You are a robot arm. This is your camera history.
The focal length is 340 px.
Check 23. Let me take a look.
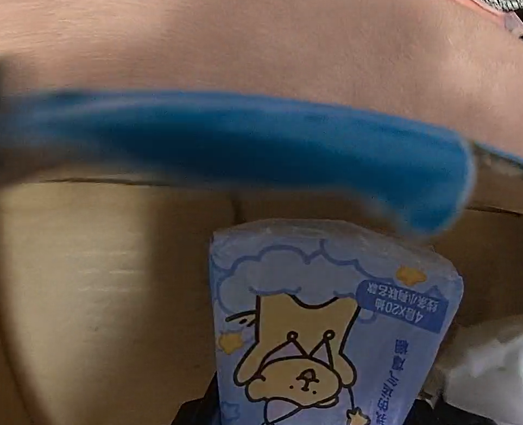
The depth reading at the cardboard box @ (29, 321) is 12.4 cm.
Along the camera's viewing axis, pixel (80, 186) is 12.4 cm out.
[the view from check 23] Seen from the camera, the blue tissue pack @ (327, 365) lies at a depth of 7.3 cm.
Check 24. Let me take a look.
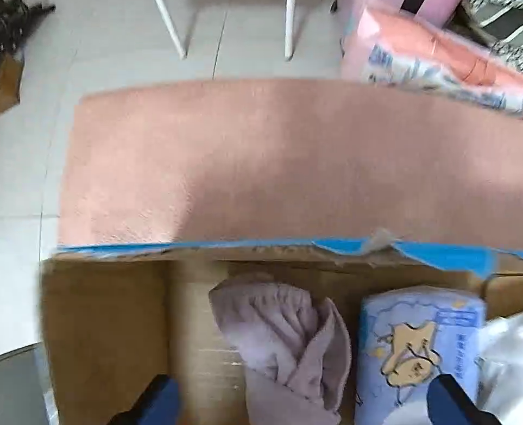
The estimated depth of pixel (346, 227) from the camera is 18.0 cm.
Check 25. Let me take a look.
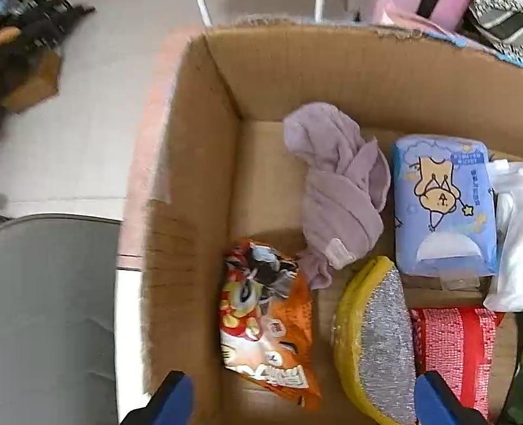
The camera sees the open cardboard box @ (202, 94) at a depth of 17.9 cm.
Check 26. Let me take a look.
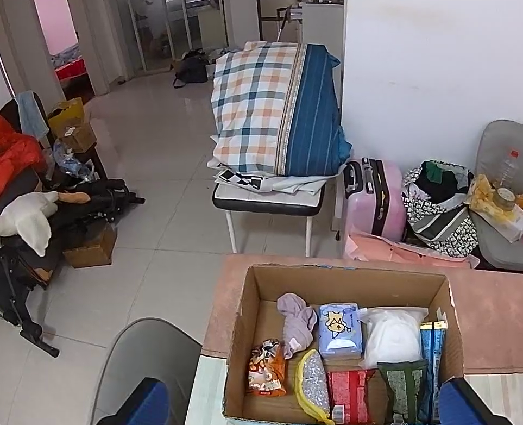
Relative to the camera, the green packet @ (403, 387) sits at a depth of 40.3 cm.
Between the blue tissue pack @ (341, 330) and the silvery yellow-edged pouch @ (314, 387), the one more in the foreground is the silvery yellow-edged pouch.
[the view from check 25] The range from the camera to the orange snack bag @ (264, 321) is 18.5 cm.
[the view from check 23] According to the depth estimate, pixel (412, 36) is 13.9 cm from the camera.
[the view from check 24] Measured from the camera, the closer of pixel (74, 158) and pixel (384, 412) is pixel (384, 412).
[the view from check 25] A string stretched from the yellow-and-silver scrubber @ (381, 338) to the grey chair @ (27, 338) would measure 26.9 cm.
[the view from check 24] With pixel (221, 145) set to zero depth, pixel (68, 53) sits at 89.2 cm.
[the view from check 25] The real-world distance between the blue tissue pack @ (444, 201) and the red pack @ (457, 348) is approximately 10.1 cm.
